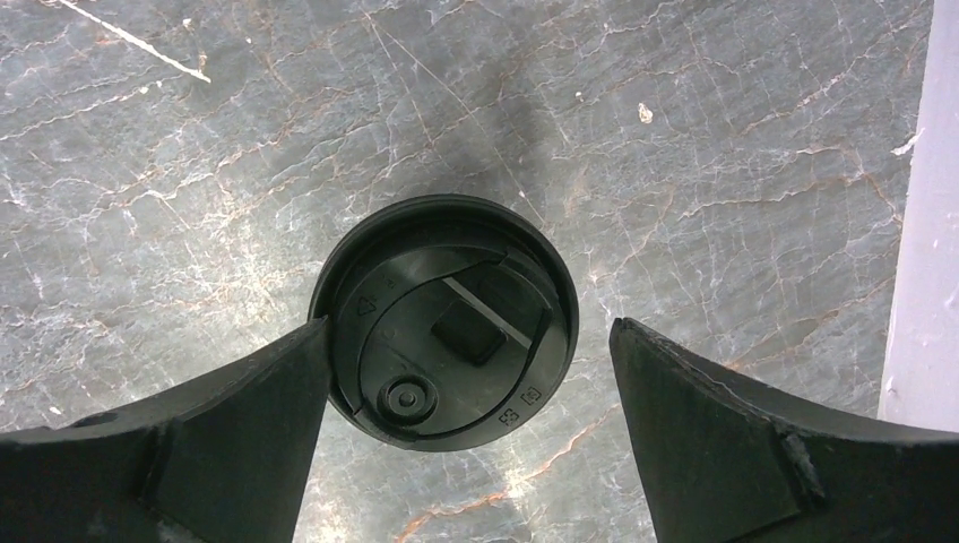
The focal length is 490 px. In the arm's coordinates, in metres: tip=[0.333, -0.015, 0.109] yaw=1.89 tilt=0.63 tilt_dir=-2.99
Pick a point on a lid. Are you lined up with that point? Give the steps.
Lid: at (445, 322)
Going straight down, the gripper lands at: (470, 321)
Offset right in the picture ≈ -0.008 m
Offset up in the picture ≈ -0.001 m
Picture right, in the arm's axes = (cos(yaw), sin(yaw)) = (cos(1.89), sin(1.89)) = (-0.314, 0.949)
Picture up, in the arm's axes = (-sin(yaw), cos(yaw)) = (-0.949, -0.314)
Move = offset right · picture right + offset up · picture up = -0.008 · (-0.314, 0.949) + (-0.001) · (-0.949, -0.314) = (0.003, -0.007) m
New position = tip + move = (0.333, -0.015) + (0.003, -0.007) = (0.336, -0.022) m
Length of the move = √(0.003² + (-0.007)²) = 0.008 m
Lined up (within 0.02 m)? 0.008 < 0.02, so yes
